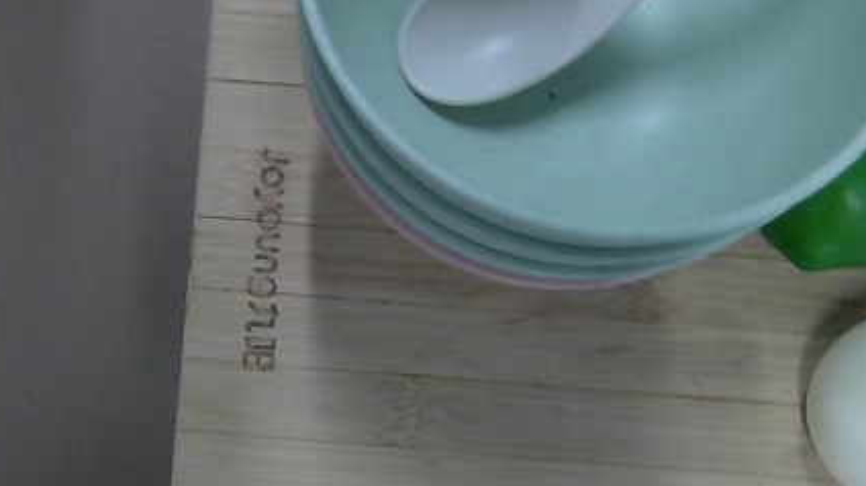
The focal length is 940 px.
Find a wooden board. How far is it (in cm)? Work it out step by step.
Location: (470, 470)
Endpoints: (192, 269), (856, 322)
Size in pixels = √((856 - 192)² + (322 - 269)²) = 666 px
Physical size ≈ 20.9 cm
Depth = focal length × physical size / size in pixels = 940 × 20.9 / 666 = 29.5 cm
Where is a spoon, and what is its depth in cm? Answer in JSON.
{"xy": [507, 19], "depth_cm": 23.7}
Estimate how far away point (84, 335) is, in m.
0.313
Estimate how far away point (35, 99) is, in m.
0.322
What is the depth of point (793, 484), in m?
0.291
